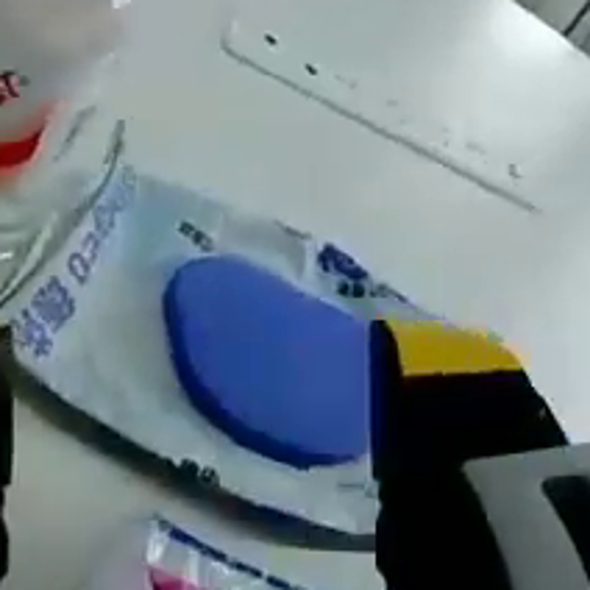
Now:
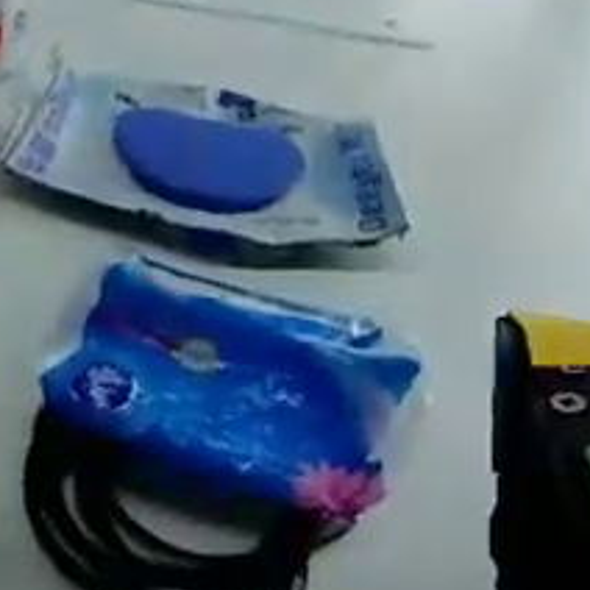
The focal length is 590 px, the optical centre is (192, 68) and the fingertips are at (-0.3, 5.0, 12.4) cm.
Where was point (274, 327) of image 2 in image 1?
out of view
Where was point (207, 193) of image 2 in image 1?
[282, 437]
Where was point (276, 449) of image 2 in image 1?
out of view
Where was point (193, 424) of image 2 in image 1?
out of view
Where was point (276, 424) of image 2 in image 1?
out of view
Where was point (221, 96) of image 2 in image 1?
[323, 252]
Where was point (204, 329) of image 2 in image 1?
out of view
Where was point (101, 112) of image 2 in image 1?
[155, 249]
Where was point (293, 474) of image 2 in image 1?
out of view
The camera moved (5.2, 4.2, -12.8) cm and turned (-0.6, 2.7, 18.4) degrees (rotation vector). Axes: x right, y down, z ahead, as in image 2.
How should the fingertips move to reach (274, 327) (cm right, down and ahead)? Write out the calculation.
Match in image 1: out of view, so can't triangulate
Depth ≈ 21.3 cm
Right of the camera ≈ 3.2 cm
Down from the camera ≈ 10.1 cm
From the fingertips = (right, down, depth) − fingertips = (3.2, 10.1, 21.3) − (-0.3, 5.0, 12.4) = (3.5, 5.1, 8.9) cm
Between the fingers? no
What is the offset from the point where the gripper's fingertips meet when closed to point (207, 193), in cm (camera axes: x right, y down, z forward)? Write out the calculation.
Match in image 1: (282, 437)
Lens distortion: too large to triangulate
Depth ≈ 29.9 cm
Right of the camera ≈ 0.8 cm
Down from the camera ≈ 6.5 cm
From the fingertips = (right, down, depth) − fingertips = (0.8, 6.5, 29.9) − (-0.3, 5.0, 12.4) = (1.1, 1.5, 17.5) cm
Between the fingers? no
